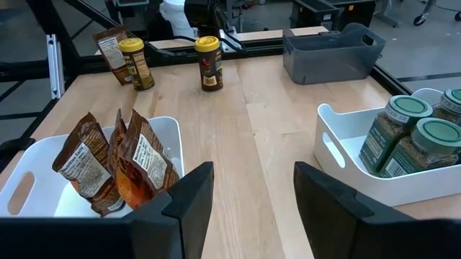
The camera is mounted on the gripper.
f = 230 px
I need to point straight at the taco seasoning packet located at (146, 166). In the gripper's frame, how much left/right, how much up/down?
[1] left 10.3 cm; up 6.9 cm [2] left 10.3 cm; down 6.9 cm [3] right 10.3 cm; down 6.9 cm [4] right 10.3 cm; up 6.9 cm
2
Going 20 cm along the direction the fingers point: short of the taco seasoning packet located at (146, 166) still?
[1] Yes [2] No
2
